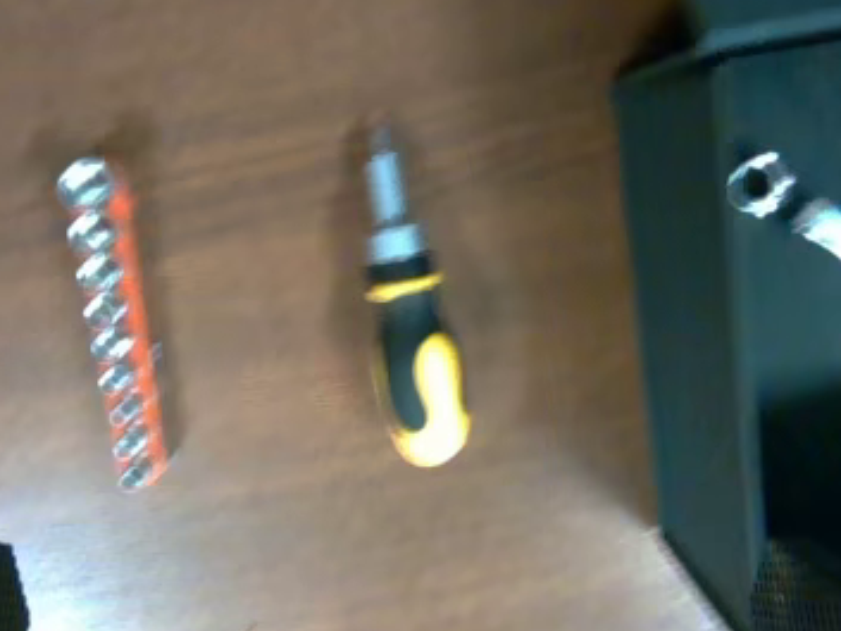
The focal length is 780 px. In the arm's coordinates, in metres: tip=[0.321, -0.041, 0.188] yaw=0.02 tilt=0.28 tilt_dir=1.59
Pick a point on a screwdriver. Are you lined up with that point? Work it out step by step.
Screwdriver: at (420, 372)
Where the gripper would land: (391, 314)
Gap right in the image: about 0.010 m
Gap up in the image: about -0.019 m
Image right, in the arm's axes = (cos(yaw), sin(yaw)) = (cos(0.02), sin(0.02)) = (1.000, 0.020)
Image up, in the arm's axes = (-sin(yaw), cos(yaw)) = (-0.020, 1.000)
Move = gap right * image right + gap up * image up = 0.010 * (1.000, 0.020) + (-0.019) * (-0.020, 1.000) = (0.010, -0.019) m
Target = tip + move = (0.321, -0.041) + (0.010, -0.019) = (0.331, -0.060) m
Distance to move = sqrt(0.010^2 + (-0.019)^2) = 0.021 m
Lined up (within 0.02 m)? 0.021 >= 0.02, so no
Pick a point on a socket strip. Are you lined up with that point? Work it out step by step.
Socket strip: at (96, 196)
Where the gripper would land: (391, 314)
Gap right in the image: about -0.101 m
Gap up in the image: about 0.039 m
Image right, in the arm's axes = (cos(yaw), sin(yaw)) = (cos(0.02), sin(0.02)) = (1.000, 0.020)
Image up, in the arm's axes = (-sin(yaw), cos(yaw)) = (-0.020, 1.000)
Move = gap right * image right + gap up * image up = -0.101 * (1.000, 0.020) + 0.039 * (-0.020, 1.000) = (-0.102, 0.037) m
Target = tip + move = (0.321, -0.041) + (-0.102, 0.037) = (0.219, -0.004) m
Distance to move = sqrt((-0.102)^2 + 0.037^2) = 0.109 m
Lined up (within 0.02 m)? 0.109 >= 0.02, so no
